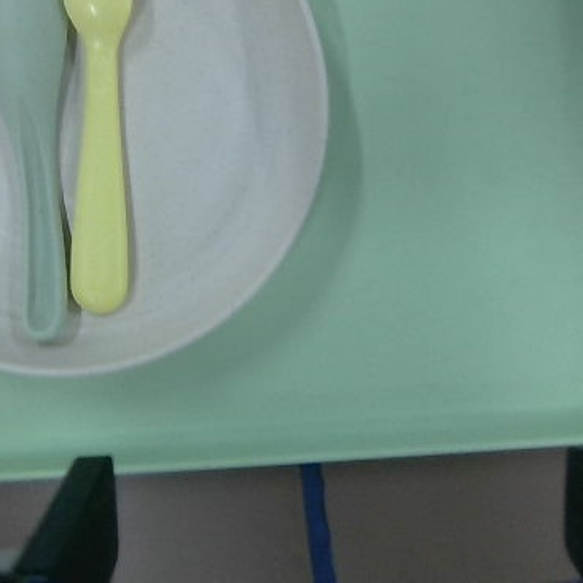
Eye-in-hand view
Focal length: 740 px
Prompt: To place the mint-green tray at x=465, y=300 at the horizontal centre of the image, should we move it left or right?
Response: left

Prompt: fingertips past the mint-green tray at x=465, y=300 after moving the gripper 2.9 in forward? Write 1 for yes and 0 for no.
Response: 0

